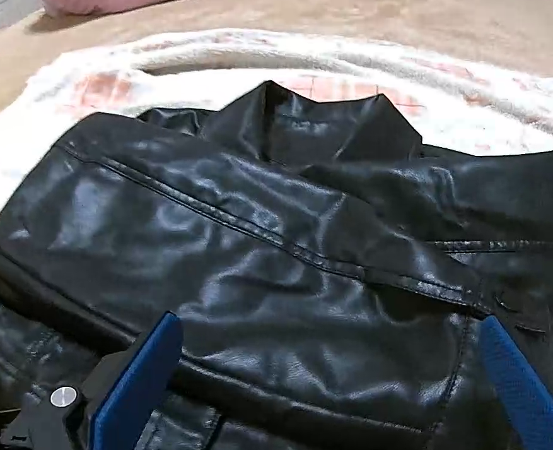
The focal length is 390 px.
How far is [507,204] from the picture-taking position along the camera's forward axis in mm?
206

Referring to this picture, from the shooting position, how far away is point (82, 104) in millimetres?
444

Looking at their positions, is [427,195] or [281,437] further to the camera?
[427,195]

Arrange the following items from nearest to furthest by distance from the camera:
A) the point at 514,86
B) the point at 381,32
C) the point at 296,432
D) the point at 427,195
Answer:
the point at 296,432, the point at 427,195, the point at 514,86, the point at 381,32

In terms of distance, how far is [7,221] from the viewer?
0.821 feet

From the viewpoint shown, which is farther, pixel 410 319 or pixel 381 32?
pixel 381 32

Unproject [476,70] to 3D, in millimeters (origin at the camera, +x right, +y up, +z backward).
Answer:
(281, 223, -469)

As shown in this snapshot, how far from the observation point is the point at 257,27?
616mm

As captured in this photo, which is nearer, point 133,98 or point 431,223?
point 431,223

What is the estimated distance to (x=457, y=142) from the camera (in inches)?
13.50

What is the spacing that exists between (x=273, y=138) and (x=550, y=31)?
783 mm

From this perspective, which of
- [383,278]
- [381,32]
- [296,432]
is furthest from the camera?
[381,32]

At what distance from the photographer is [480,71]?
0.468 meters

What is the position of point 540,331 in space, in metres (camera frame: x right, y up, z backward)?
(0.131, -0.056, -0.157)

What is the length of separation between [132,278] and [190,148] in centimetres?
10.9

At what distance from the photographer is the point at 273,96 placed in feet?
1.234

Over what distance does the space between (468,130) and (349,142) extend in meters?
0.157

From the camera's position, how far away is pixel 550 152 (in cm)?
20.5

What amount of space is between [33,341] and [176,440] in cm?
12.5

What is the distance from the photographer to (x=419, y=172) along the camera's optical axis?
0.233 metres

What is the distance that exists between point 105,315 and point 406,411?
0.161m

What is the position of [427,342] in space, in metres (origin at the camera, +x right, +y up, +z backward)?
(0.071, -0.057, -0.170)

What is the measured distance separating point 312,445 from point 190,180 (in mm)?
182
